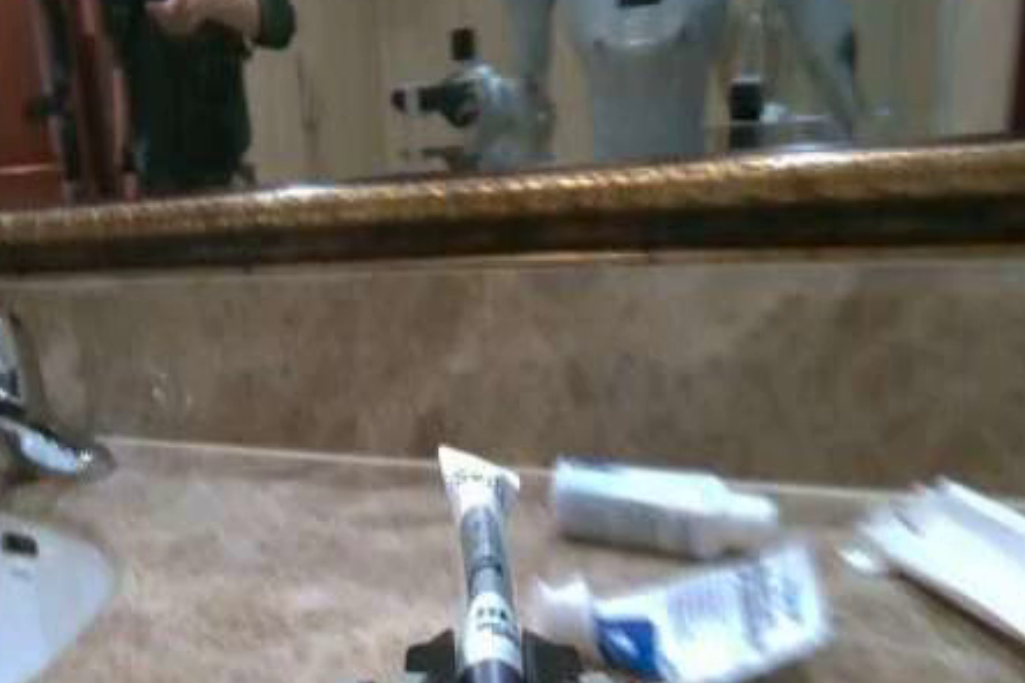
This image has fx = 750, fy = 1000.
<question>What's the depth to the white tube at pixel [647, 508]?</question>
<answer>Somewhere near 18.6 inches.</answer>
